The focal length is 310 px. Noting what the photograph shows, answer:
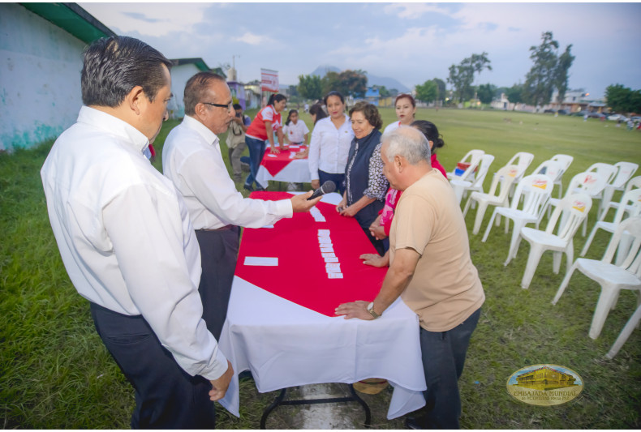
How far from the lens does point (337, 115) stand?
4027 millimetres

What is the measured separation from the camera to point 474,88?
6134cm

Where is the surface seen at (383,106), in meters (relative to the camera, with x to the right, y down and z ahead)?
(14.16, -24.66, 69.94)

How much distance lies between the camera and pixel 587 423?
6.90 feet

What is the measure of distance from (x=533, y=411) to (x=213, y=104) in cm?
297

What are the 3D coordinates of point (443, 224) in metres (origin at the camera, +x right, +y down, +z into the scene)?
(0.55, 0.04, 1.40)

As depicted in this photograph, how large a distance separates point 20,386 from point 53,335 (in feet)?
1.76

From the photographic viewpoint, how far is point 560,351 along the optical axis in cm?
275

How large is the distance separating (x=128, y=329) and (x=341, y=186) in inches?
139

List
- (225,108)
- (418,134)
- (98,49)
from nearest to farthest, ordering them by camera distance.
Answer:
(98,49) < (418,134) < (225,108)

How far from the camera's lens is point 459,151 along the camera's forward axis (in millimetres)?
14039

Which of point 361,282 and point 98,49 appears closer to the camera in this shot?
point 98,49

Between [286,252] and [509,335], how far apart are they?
2.35 meters

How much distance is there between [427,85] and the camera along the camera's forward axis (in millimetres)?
71250

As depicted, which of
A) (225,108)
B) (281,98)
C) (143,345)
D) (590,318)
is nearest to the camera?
(143,345)

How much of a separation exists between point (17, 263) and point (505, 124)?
110 feet

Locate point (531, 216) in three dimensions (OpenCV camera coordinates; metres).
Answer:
(2.83, 0.01, 4.18)

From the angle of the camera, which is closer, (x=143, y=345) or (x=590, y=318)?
(x=143, y=345)

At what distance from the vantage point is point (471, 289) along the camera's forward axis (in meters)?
1.59

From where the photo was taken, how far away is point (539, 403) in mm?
2086

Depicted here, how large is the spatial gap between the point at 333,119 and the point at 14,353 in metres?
3.84

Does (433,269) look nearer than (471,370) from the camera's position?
Yes

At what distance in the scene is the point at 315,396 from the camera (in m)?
2.13
